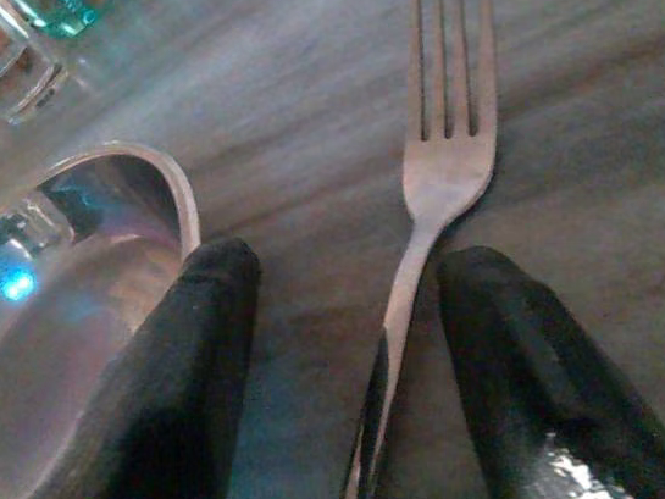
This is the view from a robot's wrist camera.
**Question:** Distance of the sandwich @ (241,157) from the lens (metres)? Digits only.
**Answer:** Not in the image

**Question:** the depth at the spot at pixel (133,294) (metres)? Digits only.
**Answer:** 0.169

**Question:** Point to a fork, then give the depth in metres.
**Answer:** (439,157), 0.117 meters

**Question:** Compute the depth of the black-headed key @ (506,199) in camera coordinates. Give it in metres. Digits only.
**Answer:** Not in frame

